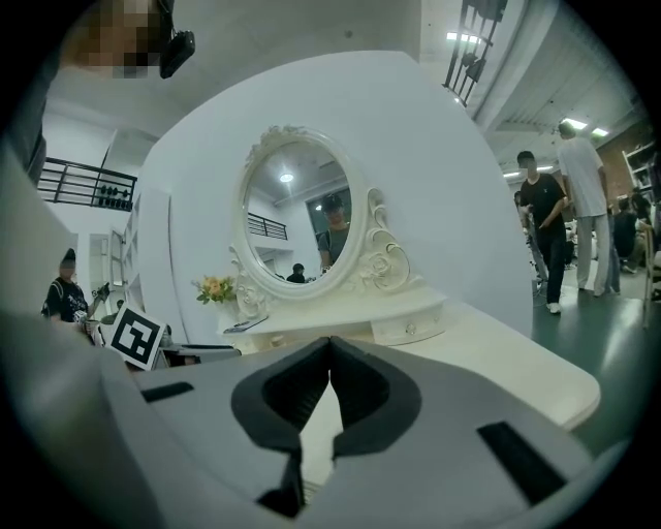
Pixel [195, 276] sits 69.9 centimeters from the camera.
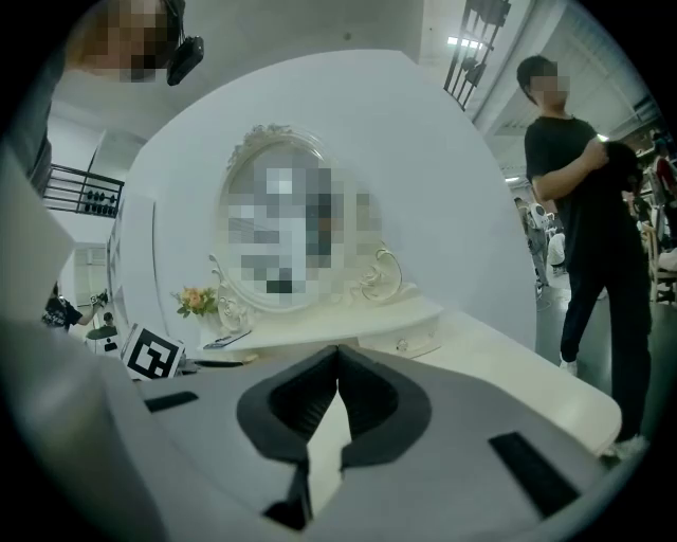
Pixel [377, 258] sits 41.0 centimeters from the camera.
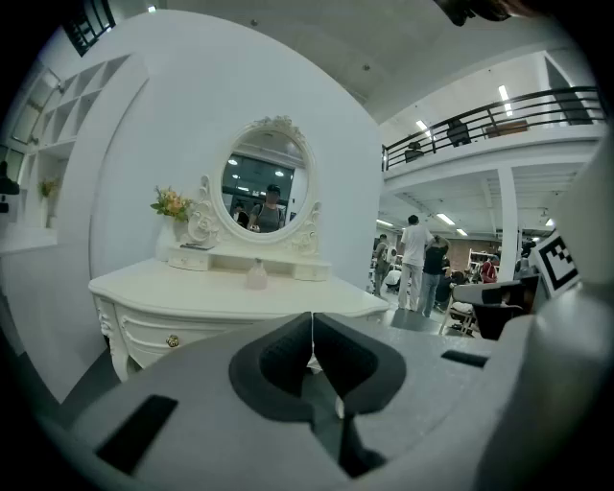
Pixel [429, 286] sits 226.6 centimeters from the camera.
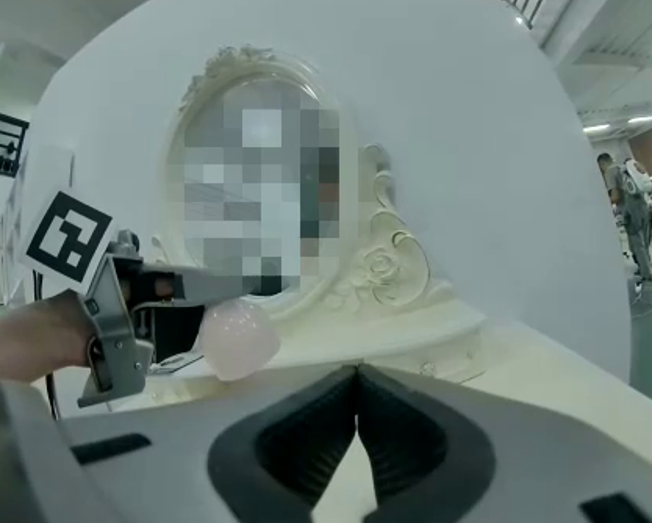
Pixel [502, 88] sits 35.9 centimeters from the camera.
